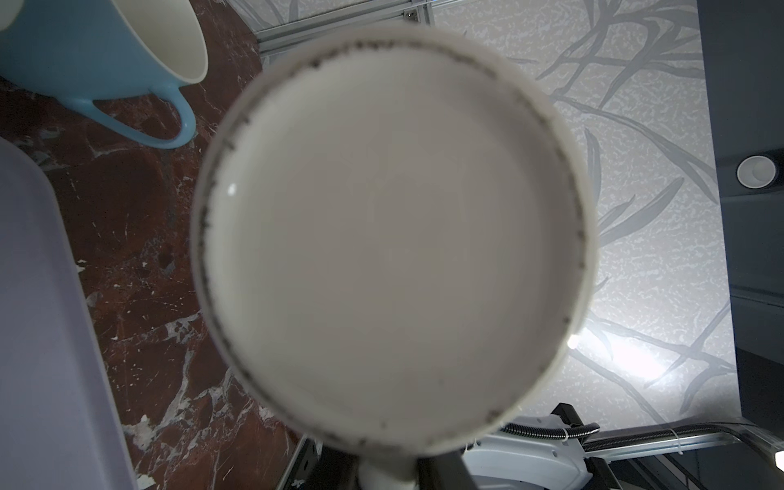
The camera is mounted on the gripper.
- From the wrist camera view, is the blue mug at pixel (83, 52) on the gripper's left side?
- Yes.
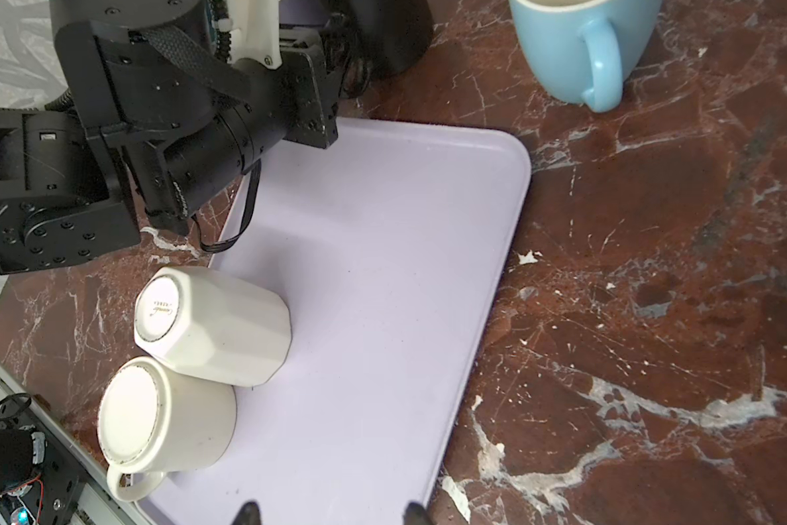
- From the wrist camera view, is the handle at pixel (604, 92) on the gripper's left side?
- No.
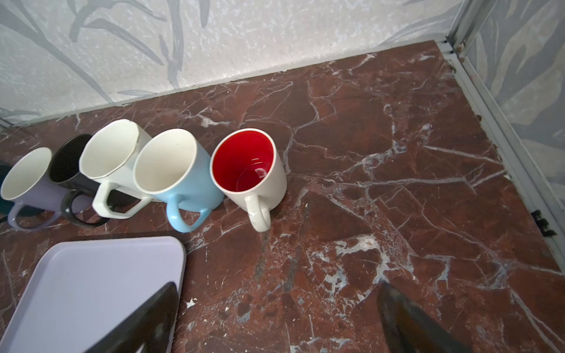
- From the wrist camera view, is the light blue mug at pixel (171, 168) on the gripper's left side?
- Yes.
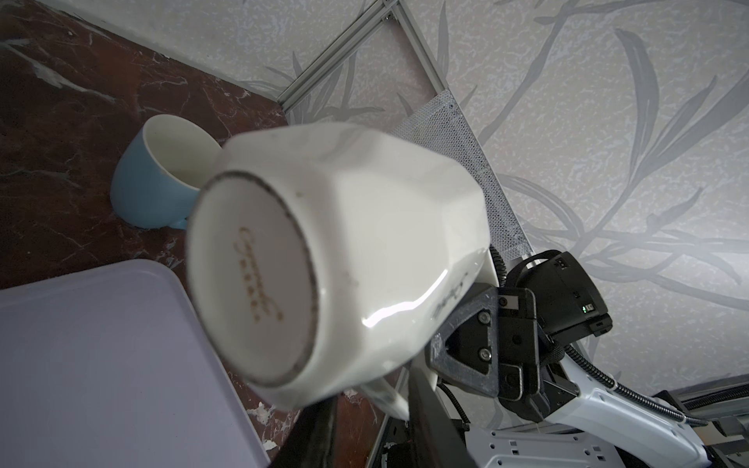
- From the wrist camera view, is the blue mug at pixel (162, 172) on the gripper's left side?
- Yes.
